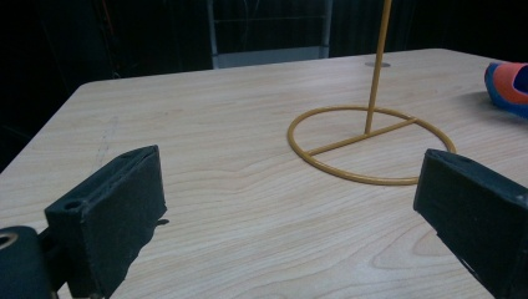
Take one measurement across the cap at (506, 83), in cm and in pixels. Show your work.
Real span ≈ 5.6 cm
Edges: (506, 62), (506, 110)
Span in the image = 110 − 62 = 48 px
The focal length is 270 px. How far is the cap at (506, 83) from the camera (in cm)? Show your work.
Depth = focal length × real span / span in the image = 270 × 5.6 / 48 = 31.5 cm
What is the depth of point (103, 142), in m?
0.285
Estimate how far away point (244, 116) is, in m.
0.337
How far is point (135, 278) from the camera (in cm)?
14.8
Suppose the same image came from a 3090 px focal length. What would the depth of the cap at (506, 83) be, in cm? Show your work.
Depth = focal length × real span / span in the image = 3090 × 5.6 / 48 = 360.5 cm
